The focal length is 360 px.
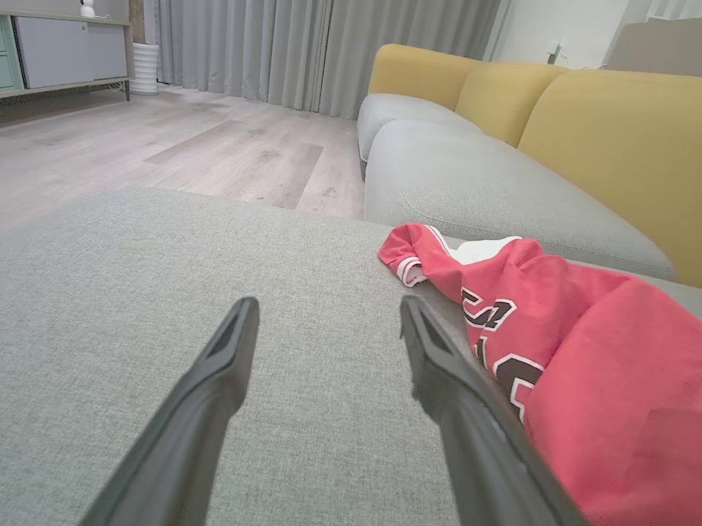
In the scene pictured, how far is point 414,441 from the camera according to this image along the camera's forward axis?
196mm

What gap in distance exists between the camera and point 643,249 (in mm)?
693

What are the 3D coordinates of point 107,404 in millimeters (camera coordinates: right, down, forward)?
(-131, 77, 179)

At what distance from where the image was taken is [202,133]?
6.877 ft

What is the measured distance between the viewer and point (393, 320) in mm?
278

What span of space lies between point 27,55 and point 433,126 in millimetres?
1929

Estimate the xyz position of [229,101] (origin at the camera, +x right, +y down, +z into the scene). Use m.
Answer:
(-1.104, -1.470, 3.219)

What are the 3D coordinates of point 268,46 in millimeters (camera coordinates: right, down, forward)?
(-762, -1990, 3285)

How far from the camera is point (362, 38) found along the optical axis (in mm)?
3241

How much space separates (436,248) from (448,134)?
1.052 m

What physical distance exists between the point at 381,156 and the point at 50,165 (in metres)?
1.278

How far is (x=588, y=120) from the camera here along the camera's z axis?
116.6cm

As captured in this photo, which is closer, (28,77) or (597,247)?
(597,247)

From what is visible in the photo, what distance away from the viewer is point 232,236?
1.169 ft

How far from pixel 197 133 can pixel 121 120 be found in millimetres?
461

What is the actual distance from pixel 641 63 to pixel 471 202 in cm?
132.6

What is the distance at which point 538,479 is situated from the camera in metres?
0.056

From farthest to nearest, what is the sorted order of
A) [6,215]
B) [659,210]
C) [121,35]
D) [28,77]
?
[121,35]
[28,77]
[6,215]
[659,210]

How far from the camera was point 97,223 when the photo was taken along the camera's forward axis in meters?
0.344

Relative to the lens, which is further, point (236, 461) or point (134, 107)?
point (134, 107)

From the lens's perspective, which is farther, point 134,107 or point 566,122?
point 134,107

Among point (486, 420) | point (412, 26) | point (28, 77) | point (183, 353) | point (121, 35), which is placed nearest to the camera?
point (486, 420)

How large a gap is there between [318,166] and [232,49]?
222.4 centimetres
